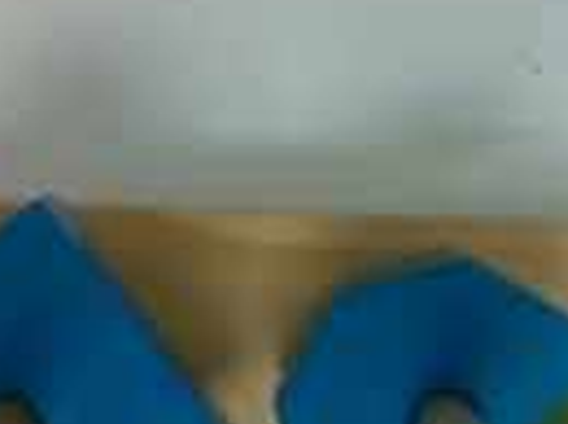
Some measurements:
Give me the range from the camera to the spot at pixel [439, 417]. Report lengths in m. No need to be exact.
0.27 meters
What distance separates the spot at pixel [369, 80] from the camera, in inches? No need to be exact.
13 inches
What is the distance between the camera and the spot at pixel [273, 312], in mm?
317 millimeters
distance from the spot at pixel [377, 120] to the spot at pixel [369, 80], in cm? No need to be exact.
1 centimeter
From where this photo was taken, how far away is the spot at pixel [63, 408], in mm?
281 millimeters
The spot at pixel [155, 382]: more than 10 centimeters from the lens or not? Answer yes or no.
Yes
